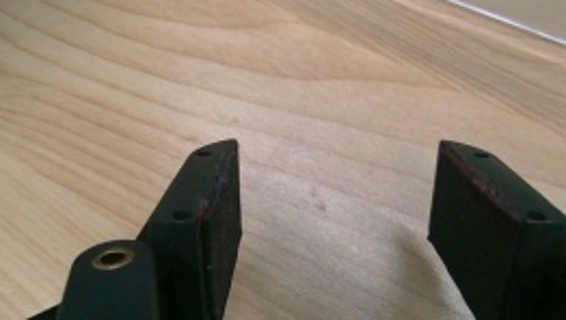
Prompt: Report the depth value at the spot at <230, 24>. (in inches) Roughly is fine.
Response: 6

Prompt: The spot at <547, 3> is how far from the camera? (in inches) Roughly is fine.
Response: 6

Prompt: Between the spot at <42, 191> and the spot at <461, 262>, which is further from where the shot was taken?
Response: spot at <42, 191>

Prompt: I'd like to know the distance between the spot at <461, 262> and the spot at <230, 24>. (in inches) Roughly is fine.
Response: 4

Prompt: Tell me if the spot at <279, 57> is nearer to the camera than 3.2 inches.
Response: No

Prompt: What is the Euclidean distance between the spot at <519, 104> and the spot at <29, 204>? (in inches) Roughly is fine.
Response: 6

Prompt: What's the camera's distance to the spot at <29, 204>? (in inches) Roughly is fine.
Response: 5

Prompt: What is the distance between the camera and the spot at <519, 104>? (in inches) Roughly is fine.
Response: 6

